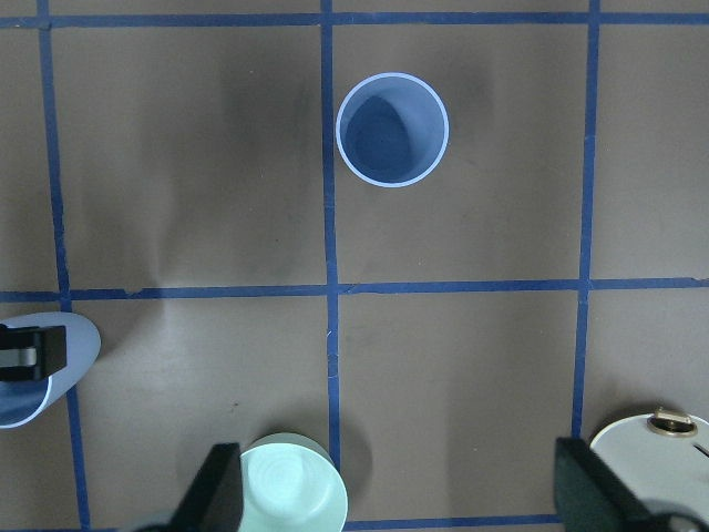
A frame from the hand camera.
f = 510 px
Prompt: Would you say the spot at pixel (162, 95) lies more than 30 in from where the camera is?
Response: No

Prompt: i need the depth for the spot at pixel (480, 478)
I need it in inches.
Response: 20.2 in

Prompt: How far does the spot at pixel (136, 243) lie from the point of view of this shot? I need it in inches.
Response: 18.4 in

Prompt: Not the pixel distance, the real one: how far is the spot at pixel (620, 57) from the spot at pixel (373, 372)? I need it in inches.
Response: 14.3 in

